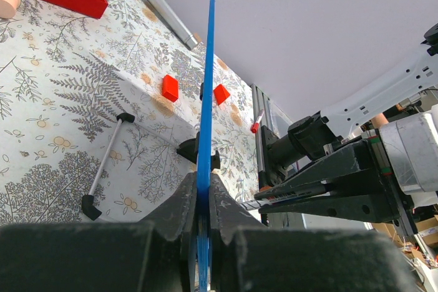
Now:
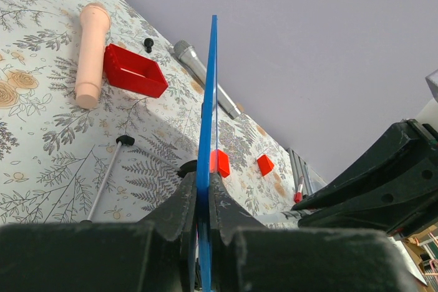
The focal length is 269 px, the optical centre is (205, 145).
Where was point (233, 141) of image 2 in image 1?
[188, 71]
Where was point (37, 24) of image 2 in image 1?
out of view
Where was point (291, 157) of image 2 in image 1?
[253, 92]
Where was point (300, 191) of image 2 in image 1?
[258, 122]
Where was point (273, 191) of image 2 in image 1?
[228, 119]
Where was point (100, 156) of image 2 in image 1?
[22, 68]
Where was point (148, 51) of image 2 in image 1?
out of view
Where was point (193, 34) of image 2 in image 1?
out of view
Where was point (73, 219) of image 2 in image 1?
out of view
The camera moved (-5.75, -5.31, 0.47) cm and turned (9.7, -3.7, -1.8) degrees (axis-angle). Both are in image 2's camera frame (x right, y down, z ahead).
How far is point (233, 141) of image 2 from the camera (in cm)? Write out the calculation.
In image 1: (188, 71)
Lens distortion: small
Corrected for the turn = (188, 71) rotated by (-9.7, 3.7, 1.8) degrees = (207, 118)
Parallax in x = 207 − 233 = -26 px
Pixels from centre = 207 − 205 = 2 px
Depth = (focal length × move right − pixels from centre × move ahead) ÷ parallax = (269 × (-5.75) − 2 × 0.47) ÷ (-26) = (-1546.75 − 0.94) ÷ (-26) = -1547.69 ÷ (-26) = 59.5 cm
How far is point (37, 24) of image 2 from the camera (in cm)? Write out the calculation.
In image 1: out of view, so can't triangulate
Estimated depth ≈ 38.3 cm
